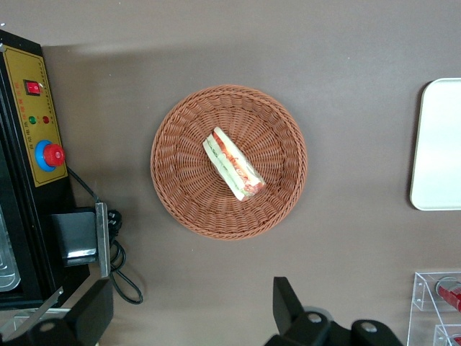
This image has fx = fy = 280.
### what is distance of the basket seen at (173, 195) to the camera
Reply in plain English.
Depth: 554 mm.

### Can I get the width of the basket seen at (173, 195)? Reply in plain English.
That'd be about 291 mm.

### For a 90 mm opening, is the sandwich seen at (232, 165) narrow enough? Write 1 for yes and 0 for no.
1

